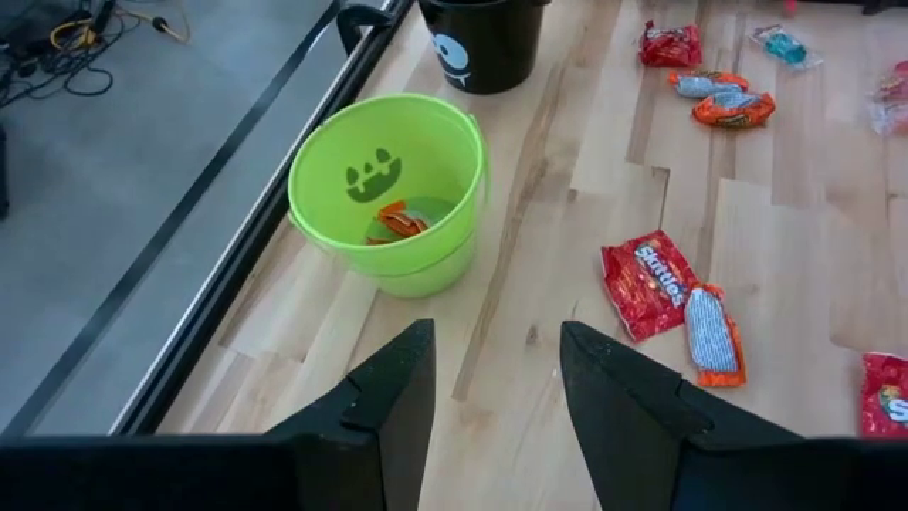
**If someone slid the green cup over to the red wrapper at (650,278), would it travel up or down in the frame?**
down

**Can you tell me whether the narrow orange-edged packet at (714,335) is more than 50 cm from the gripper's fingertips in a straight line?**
No

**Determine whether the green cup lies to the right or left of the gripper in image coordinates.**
left

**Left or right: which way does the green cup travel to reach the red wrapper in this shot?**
right

